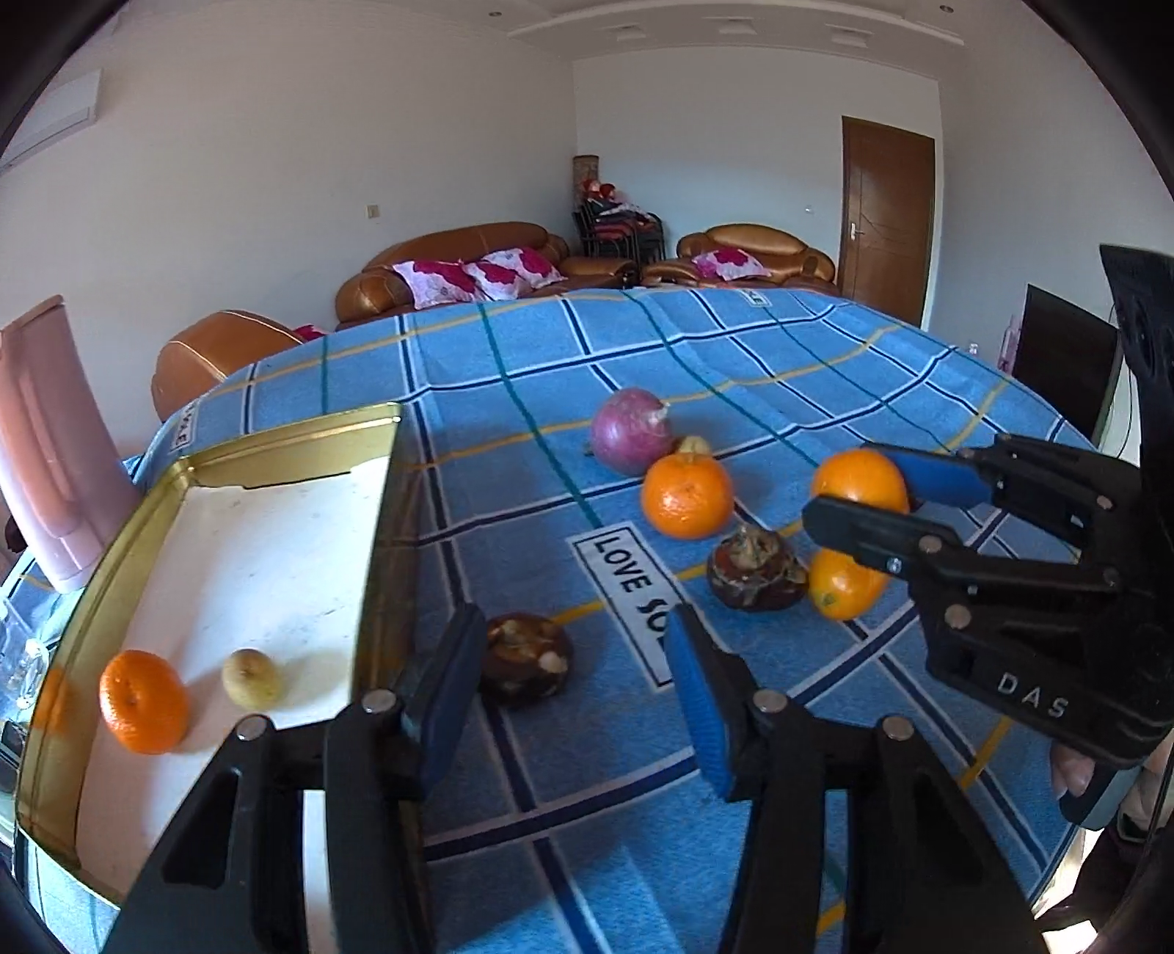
What's the actual width across the orange at (687,494) (millimetres)? Return JSON.
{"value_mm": 45}

Depth to the small yellow fruit at (250,677), please. (in millimetres) Return JSON.
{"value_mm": 130}

distance camera the orange at (687,494)
(in millimetres) Return JSON.
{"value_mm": 204}

What's the distance to the purple onion at (629,428) from the camera position (millimetres)? Return JSON.
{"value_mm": 240}

